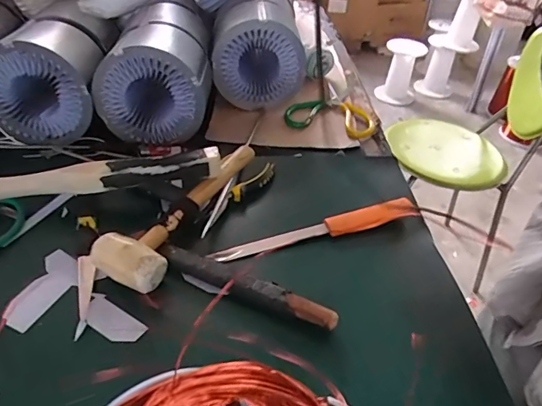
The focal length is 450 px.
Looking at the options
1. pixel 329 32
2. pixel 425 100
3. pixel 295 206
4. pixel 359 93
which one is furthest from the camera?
pixel 425 100

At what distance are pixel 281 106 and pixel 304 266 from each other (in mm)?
365

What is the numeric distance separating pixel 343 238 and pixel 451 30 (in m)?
2.385

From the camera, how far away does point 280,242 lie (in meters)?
0.532

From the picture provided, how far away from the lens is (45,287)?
48.0 centimetres

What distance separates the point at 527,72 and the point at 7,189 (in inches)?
49.34

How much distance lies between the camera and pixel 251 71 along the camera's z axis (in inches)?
30.27

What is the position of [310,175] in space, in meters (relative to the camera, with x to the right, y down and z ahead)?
(0.056, -0.040, 0.649)

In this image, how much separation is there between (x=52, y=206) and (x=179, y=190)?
15.9 centimetres

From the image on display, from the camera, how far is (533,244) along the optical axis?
430mm

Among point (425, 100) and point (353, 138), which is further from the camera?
point (425, 100)

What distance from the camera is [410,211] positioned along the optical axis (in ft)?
1.865

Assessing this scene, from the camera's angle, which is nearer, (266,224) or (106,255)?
(106,255)

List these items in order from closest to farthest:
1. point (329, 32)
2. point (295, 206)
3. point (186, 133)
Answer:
1. point (295, 206)
2. point (186, 133)
3. point (329, 32)

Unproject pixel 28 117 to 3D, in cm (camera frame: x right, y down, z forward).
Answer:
(-36.0, -12.7, 67.3)

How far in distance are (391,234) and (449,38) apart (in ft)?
7.715

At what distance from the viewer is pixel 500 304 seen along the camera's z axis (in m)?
0.443

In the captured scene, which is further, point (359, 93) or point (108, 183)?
point (359, 93)

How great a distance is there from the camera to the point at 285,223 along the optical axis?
60.6 cm

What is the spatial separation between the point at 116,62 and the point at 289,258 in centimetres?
35.3

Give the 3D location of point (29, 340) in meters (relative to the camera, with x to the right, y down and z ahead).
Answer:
(-0.228, 0.130, 0.430)

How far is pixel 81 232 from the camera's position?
1.720ft

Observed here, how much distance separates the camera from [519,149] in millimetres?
2301
